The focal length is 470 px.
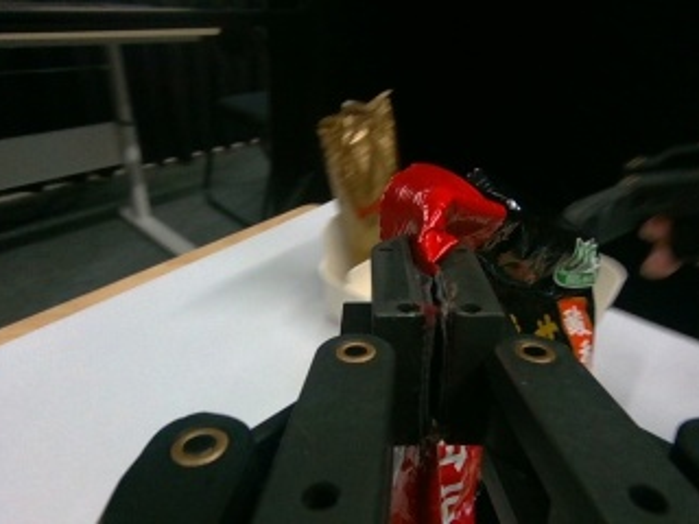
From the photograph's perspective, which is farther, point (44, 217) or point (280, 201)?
point (44, 217)

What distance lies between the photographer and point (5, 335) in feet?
1.390

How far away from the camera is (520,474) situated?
69 mm

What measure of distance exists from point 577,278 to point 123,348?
371mm

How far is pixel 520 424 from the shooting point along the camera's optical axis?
62 mm

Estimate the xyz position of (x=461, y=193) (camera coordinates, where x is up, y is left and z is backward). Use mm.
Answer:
(17, -27, -113)

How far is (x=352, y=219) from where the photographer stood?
41.8cm

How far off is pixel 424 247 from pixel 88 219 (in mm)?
2059

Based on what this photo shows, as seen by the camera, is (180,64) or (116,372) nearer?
(116,372)

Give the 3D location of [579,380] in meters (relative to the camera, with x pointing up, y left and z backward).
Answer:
(-0.017, -0.032, -0.065)

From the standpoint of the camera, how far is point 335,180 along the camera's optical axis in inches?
15.75

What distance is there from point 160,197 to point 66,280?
67.7 cm

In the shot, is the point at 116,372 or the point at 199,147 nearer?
the point at 116,372

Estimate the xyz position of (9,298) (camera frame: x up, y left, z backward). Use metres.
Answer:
(-0.106, 0.998, -1.430)

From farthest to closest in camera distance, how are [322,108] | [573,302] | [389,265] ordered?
[322,108] > [573,302] > [389,265]

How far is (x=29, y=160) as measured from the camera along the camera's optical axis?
5.005ft

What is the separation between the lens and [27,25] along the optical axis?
91.9 cm

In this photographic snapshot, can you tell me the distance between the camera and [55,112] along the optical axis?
5.645 feet

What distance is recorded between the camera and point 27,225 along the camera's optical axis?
1796mm

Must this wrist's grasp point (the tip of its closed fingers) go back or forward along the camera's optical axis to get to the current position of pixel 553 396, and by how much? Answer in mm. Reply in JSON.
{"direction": "back", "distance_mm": 50}

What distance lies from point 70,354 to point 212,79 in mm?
2122

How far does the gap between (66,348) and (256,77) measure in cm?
200.2

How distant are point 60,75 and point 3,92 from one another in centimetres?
18.4

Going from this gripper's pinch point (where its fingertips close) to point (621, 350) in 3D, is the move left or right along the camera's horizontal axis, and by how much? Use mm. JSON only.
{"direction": "right", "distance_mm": 243}

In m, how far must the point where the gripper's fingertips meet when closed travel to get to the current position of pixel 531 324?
0.044

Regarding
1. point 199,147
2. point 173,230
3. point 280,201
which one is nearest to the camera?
point 280,201

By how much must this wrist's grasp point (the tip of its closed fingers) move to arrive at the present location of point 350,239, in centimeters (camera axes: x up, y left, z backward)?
(2.7, 1.4, -31.8)
